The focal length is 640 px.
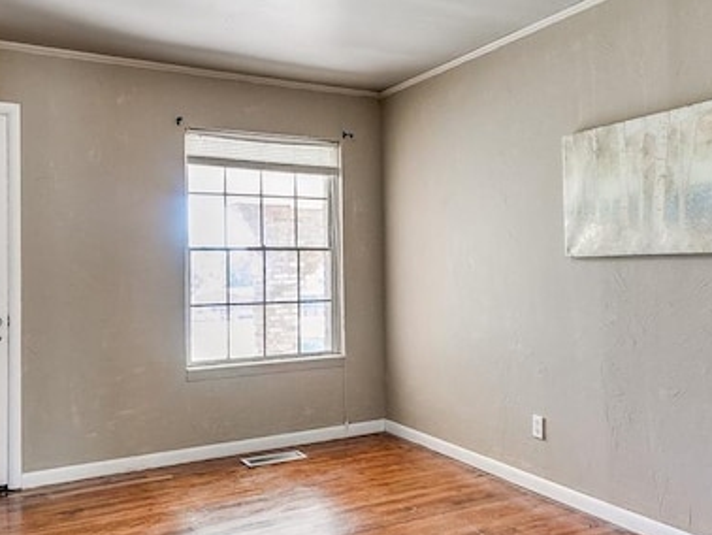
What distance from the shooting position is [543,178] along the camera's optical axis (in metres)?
3.66

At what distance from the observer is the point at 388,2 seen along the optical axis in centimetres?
324

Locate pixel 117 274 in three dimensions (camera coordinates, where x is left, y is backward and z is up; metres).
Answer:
(1.50, -3.92, -0.04)

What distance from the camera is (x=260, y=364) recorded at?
4441 millimetres

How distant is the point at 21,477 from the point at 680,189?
3.75 metres

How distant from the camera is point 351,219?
16.0ft

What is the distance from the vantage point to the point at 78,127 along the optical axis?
149 inches

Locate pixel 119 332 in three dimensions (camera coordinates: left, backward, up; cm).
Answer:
(149, -392, -41)

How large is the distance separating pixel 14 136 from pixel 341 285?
95.6 inches

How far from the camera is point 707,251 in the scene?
2825 millimetres

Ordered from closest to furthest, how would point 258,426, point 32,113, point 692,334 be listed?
point 692,334 → point 32,113 → point 258,426

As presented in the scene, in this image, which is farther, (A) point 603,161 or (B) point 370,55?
(B) point 370,55

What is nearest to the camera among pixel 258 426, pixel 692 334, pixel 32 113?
pixel 692 334

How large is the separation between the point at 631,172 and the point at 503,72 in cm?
113

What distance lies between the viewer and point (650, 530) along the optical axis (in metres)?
3.12

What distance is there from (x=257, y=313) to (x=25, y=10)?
2.37 metres

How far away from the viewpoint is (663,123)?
296cm

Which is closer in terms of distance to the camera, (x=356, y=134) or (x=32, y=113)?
(x=32, y=113)

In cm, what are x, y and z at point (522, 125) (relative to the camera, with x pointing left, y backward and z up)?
(-94, -378, 82)

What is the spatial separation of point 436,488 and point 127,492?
1756 millimetres

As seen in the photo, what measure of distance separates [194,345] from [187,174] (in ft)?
3.77

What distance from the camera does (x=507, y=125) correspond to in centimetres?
388

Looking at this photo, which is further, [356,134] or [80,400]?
[356,134]
